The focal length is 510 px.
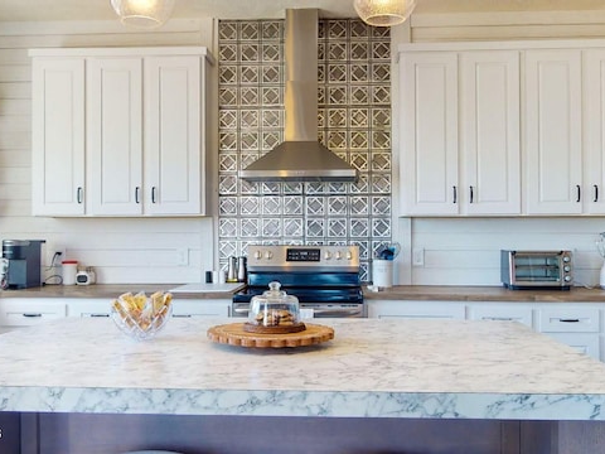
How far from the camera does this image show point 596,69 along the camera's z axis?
3.35 m

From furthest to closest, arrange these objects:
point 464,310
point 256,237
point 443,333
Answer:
1. point 256,237
2. point 464,310
3. point 443,333

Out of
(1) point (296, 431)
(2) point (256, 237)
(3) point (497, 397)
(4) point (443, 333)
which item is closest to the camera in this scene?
(3) point (497, 397)

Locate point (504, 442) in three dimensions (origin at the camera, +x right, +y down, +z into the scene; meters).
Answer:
(0.58, 0.62, 1.48)

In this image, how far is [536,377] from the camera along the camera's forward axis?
1.23 m

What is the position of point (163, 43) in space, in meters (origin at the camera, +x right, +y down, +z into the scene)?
(-1.04, -1.37, 3.85)

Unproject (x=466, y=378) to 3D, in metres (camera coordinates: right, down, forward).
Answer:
(0.39, 0.36, 1.22)

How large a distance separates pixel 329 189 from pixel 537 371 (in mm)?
2600

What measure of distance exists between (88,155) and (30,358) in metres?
2.38

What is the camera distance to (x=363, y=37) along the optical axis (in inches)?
148

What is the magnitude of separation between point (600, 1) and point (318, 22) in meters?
1.94

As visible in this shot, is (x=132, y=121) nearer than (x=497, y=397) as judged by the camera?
No

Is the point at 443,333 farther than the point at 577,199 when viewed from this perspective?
No

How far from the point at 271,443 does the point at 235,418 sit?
127mm

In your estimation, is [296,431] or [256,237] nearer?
[296,431]

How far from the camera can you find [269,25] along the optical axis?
3.82 m

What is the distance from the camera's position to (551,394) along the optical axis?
1119 mm

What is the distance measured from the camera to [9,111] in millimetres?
3919

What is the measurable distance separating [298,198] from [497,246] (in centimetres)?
148

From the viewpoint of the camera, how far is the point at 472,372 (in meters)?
1.28

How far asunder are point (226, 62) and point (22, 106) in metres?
1.59

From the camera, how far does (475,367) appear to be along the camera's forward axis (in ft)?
4.36

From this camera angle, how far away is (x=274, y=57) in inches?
150
